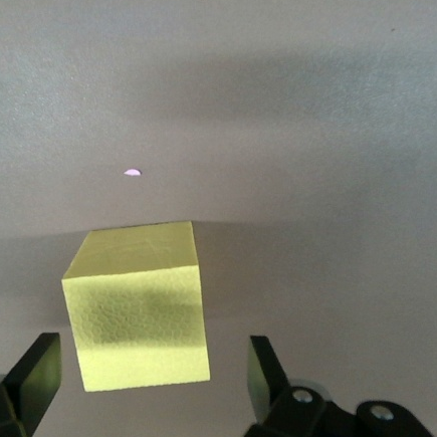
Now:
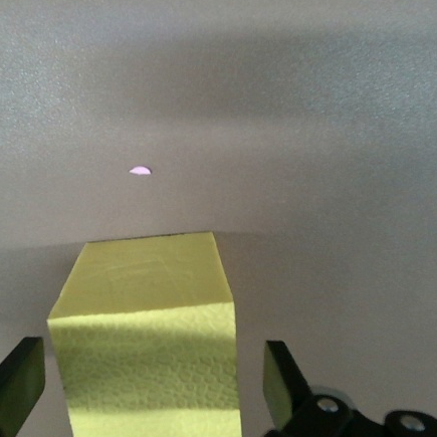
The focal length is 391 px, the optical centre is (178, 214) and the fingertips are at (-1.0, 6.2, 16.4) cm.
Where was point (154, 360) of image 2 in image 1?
[141, 311]
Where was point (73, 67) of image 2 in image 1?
[79, 93]
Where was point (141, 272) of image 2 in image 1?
[131, 249]
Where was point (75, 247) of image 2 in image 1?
[81, 234]
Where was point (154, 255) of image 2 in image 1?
[142, 238]
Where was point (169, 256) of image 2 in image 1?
[154, 238]
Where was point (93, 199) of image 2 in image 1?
[95, 195]
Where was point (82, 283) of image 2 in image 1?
[87, 257]
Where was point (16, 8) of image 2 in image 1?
[35, 49]
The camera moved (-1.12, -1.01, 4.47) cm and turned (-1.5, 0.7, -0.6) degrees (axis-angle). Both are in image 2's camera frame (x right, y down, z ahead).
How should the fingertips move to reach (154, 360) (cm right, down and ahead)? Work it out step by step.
Match in image 1: (141, 311)
Lens distortion: small
Corrected for the turn = (141, 311) rotated by (1.5, -0.7, 0.6) degrees = (135, 300)
Parallax in y = 300 - 360 = -60 px
Pixels from centre = 300 - 214 = 86 px
Depth = (focal length × move down - pixels from centre × move ahead) / parallax = (391 × (-1.01) - 86 × 4.47) / (-60) = (-394.91 - 384.42) / (-60) = -779.33 / (-60) = 13.0 cm
Right of the camera = (x - centre x) × depth / focal length = (154 - 178) × 13.0 / 391 = -0.8 cm
Down from the camera = (y - centre y) × depth / focal length = (360 - 214) × 13.0 / 391 = 4.9 cm
Offset = (right, down, depth) - fingertips = (-0.8, 4.9, 13.0) - (-1.0, 6.2, 16.4) = (0.2, -1.3, -3.4) cm
Between the fingers? maybe
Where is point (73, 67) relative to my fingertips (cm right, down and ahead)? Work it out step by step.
Match in image 1: (79, 93)
Lens distortion: small
Corrected for the turn = (79, 93) rotated by (1.5, -0.7, 0.6) degrees = (74, 80)
Parallax in y = 80 - 67 = 13 px
Pixels from centre = 80 - 214 = -134 px
Depth = (focal length × move down - pixels from centre × move ahead) / parallax = (391 × (-1.01) - (-134) × 4.47) / 13 = (-394.91 - (-598.98)) / 13 = 204.07 / 13 = 15.7 cm
Right of the camera = (x - centre x) × depth / focal length = (73 - 178) × 15.7 / 391 = -4.2 cm
Down from the camera = (y - centre y) × depth / focal length = (67 - 214) × 15.7 / 391 = -5.9 cm
Offset = (right, down, depth) - fingertips = (-4.2, -5.9, 15.7) - (-1.0, 6.2, 16.4) = (-3.2, -12.1, -0.7) cm
Between the fingers? no
